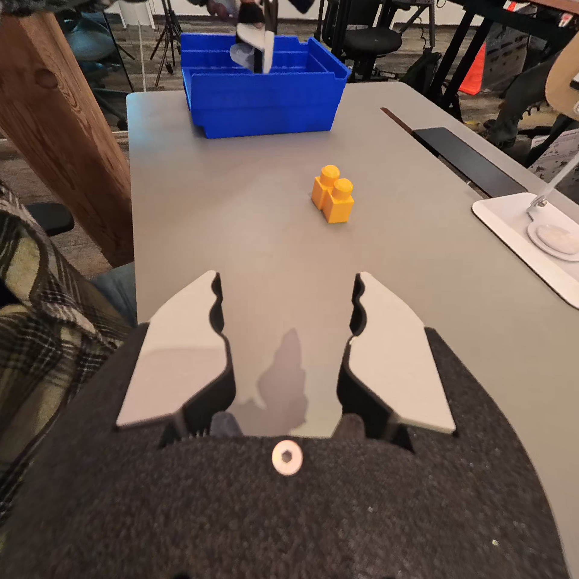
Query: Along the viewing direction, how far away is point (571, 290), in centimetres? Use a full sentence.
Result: The distance from the camera to point (571, 290) is 33 centimetres.
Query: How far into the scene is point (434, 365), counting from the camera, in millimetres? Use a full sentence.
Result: From where the picture was taken, point (434, 365) is about 74 millimetres away.
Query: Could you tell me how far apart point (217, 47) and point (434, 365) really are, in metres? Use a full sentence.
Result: As the crow flies, point (217, 47) to point (434, 365) is 0.71 metres.
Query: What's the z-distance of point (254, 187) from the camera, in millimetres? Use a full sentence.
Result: The camera sees point (254, 187) at a depth of 405 millimetres.
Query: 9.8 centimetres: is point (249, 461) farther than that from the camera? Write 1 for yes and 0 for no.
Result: 0
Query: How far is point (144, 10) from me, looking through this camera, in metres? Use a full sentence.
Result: The camera sees point (144, 10) at a depth of 3.13 metres.
